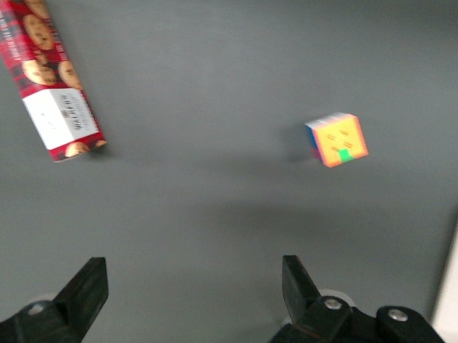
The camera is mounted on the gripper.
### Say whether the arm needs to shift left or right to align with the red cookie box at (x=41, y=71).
Left

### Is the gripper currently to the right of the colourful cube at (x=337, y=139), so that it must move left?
No

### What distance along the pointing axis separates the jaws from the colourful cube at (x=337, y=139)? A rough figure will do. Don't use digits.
Two hundred forty-seven millimetres

